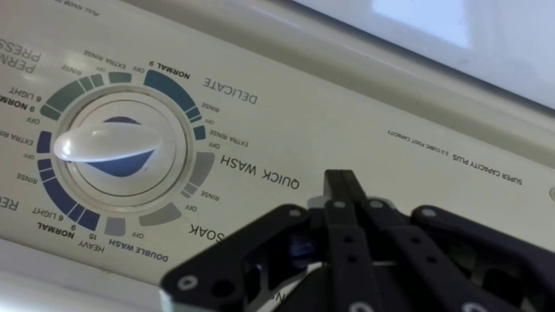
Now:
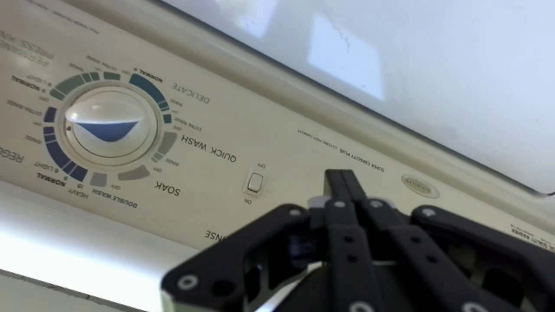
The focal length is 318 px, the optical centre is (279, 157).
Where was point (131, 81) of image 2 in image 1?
[146, 82]
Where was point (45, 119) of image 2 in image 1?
[38, 150]
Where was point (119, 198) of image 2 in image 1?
[144, 250]
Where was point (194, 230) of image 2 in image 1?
hidden
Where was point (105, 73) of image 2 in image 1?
[110, 73]
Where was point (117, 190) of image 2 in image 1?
[140, 240]
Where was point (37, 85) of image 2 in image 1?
[23, 101]
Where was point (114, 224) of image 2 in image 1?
[139, 288]
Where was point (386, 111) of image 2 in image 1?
[529, 90]
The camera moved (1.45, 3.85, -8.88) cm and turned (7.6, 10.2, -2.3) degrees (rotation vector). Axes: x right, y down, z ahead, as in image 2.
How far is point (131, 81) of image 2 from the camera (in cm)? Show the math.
Same point in image 1: (146, 82)
Lens distortion: small
Corrected for the turn = (146, 82) rotated by (-7.6, -10.2, 2.3) degrees = (80, 114)
Shift in x = 80 - 131 = -51 px
Pixels from centre = 80 - 279 = -199 px
Depth = (focal length * move right - pixels from centre * move ahead) / shift = (318 * 1.45 - (-199) * (-8.88)) / (-51) = (461.1 - 1767.12) / (-51) = -1306.02 / (-51) = 25.6 cm
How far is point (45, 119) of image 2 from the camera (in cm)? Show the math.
Same point in image 1: (38, 150)
Lens distortion: small
Corrected for the turn = (38, 150) rotated by (-7.6, -10.2, 2.3) degrees = (-68, 182)
Shift in x = -68 - 45 = -113 px
Pixels from centre = -68 - 279 = -347 px
Depth = (focal length * move right - pixels from centre * move ahead) / shift = (318 * 1.45 - (-347) * (-8.88)) / (-113) = (461.1 - 3081.36) / (-113) = -2620.26 / (-113) = 23.2 cm
